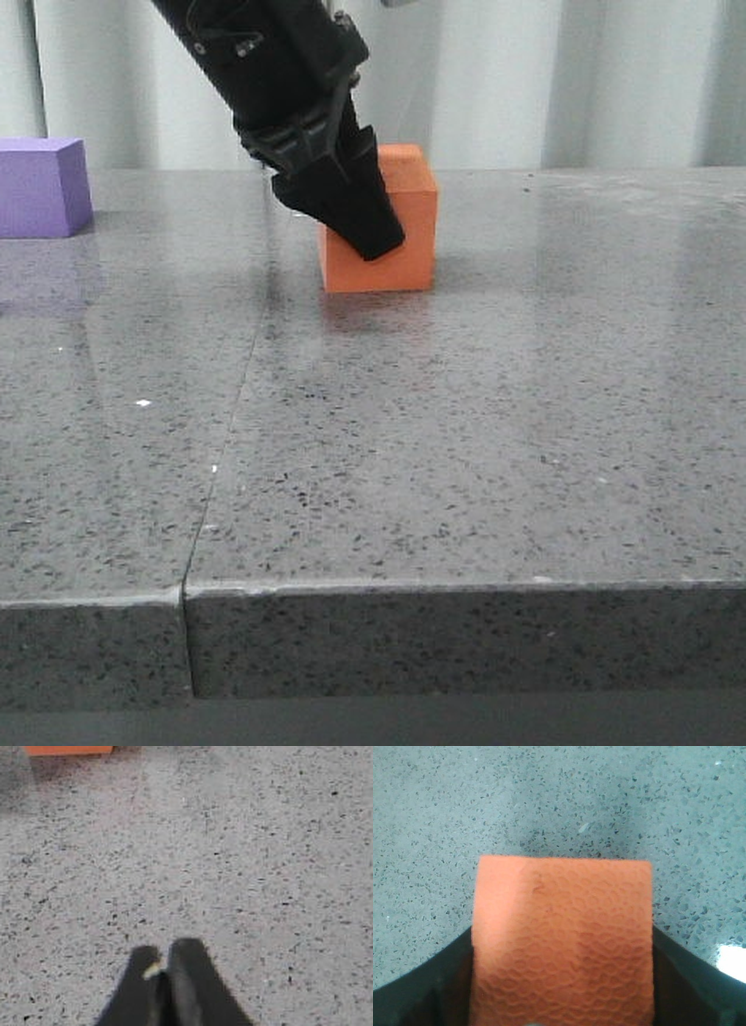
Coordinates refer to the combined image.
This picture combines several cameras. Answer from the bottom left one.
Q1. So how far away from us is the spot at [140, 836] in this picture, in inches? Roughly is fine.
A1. 14

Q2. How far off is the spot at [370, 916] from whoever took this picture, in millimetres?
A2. 296

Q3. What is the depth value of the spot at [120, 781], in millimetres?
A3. 409

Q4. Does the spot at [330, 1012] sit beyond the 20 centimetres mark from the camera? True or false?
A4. true

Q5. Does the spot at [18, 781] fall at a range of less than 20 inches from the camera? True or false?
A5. true

